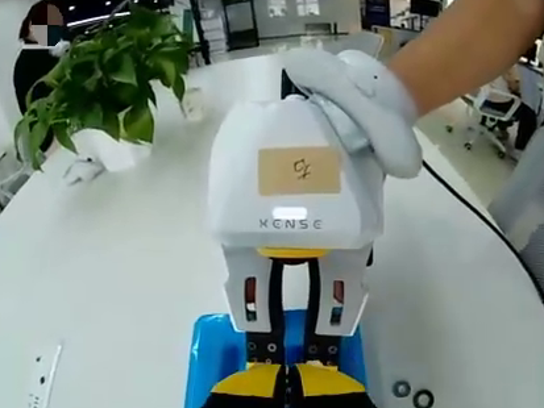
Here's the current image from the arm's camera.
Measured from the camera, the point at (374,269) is 271 millimetres away.
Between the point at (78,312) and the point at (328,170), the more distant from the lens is the point at (78,312).
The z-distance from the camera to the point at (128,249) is 346 millimetres.
